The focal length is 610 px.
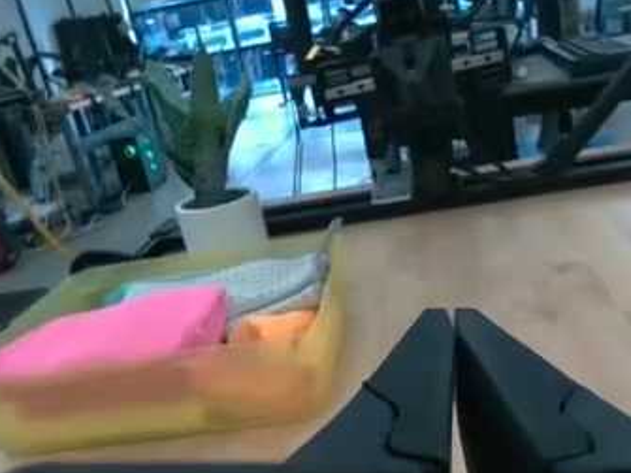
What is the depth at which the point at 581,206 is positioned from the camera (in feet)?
2.19

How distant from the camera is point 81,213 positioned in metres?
4.51

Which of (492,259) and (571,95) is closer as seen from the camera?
(492,259)

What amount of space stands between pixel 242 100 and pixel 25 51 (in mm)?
4475

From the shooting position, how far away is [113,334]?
0.44m

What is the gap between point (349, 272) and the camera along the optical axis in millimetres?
639

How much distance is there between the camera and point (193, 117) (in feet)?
2.21

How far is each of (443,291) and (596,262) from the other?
143 mm

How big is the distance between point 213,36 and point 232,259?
4265 millimetres

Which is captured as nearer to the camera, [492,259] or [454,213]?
[492,259]

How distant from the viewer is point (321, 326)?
0.42 meters

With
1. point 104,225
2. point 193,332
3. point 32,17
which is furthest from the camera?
point 32,17

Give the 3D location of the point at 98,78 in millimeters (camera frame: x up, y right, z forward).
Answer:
(1148, -1547, 4646)

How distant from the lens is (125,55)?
4717 mm

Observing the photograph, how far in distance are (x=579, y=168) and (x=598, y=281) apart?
292 millimetres

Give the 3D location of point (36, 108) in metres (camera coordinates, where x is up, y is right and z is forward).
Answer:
(0.849, -1.821, 4.290)

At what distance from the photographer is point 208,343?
1.405 ft

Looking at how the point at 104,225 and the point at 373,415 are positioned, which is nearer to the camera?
the point at 373,415

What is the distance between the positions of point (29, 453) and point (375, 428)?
1.521ft

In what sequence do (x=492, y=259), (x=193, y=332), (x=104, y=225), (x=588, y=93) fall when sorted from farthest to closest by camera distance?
(x=104, y=225) → (x=588, y=93) → (x=492, y=259) → (x=193, y=332)

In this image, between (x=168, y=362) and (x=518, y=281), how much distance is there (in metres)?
0.31

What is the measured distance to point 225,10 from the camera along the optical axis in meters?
4.47

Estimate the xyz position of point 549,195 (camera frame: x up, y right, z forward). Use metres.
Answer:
(0.052, 0.292, 0.732)
